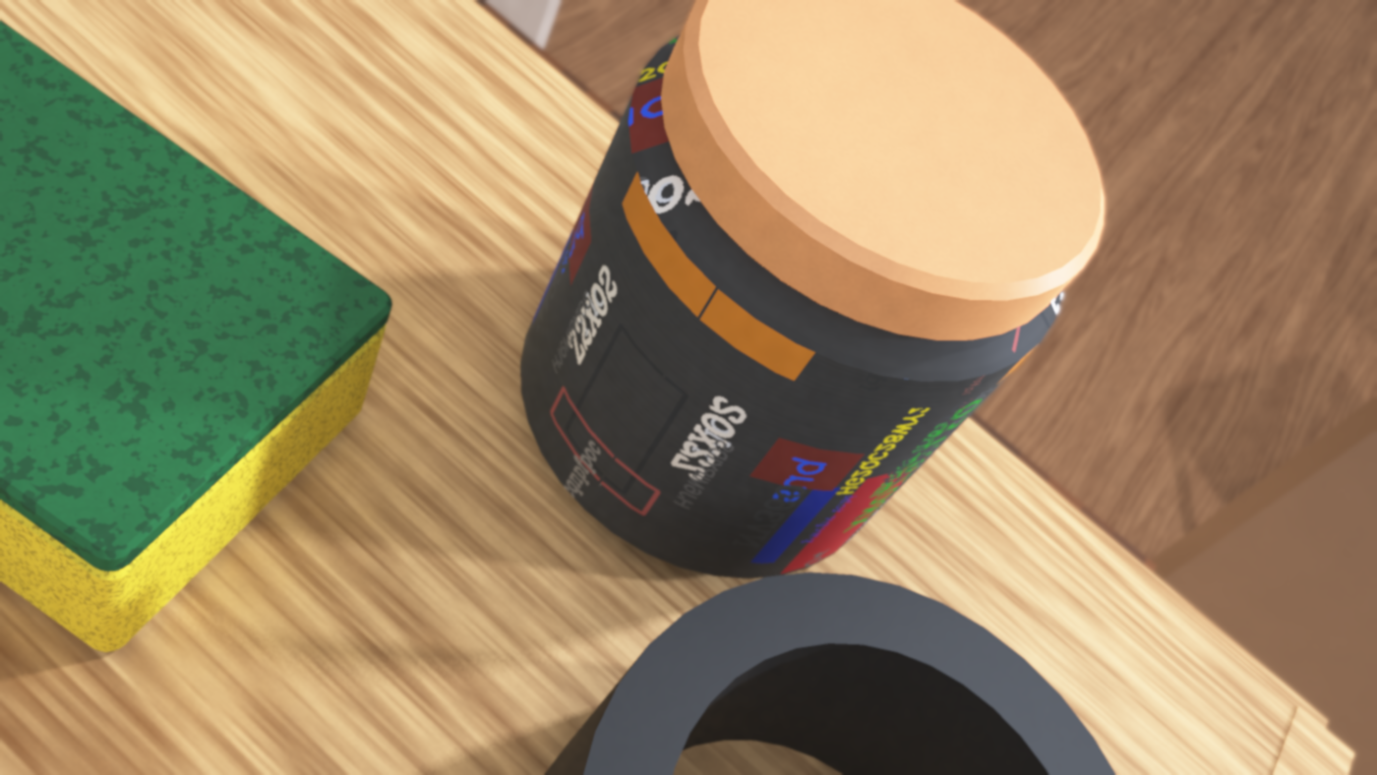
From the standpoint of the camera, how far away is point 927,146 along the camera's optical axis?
220 millimetres

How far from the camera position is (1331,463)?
4.667 ft

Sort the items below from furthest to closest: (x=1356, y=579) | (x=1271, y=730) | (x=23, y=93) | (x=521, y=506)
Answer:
(x=1356, y=579) → (x=1271, y=730) → (x=521, y=506) → (x=23, y=93)

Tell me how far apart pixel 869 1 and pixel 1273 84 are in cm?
348.8

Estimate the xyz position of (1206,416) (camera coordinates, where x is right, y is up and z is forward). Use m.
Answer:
(0.990, -0.055, 2.450)

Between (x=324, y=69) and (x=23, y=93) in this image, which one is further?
(x=324, y=69)

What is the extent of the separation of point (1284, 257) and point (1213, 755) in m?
2.864

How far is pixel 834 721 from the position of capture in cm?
24.8

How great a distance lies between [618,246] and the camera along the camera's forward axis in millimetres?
229

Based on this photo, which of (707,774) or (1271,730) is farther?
(1271,730)

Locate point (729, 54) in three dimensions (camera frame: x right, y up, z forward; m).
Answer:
(0.007, 0.056, 0.215)

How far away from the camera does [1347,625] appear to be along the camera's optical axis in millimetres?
1522

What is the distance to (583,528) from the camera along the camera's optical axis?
27.2cm

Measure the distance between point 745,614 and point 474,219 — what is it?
0.137 meters

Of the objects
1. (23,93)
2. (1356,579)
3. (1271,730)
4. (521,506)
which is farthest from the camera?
(1356,579)

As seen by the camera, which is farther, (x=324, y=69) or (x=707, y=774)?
(x=324, y=69)

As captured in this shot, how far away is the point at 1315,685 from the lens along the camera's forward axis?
159.4cm

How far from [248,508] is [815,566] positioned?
0.123 m

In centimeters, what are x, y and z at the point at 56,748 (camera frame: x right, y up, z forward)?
(-10.4, -6.0, 21.2)

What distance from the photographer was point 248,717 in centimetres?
22.5

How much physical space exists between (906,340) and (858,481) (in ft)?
0.132

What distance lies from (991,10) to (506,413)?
2975mm

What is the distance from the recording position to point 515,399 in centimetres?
28.5
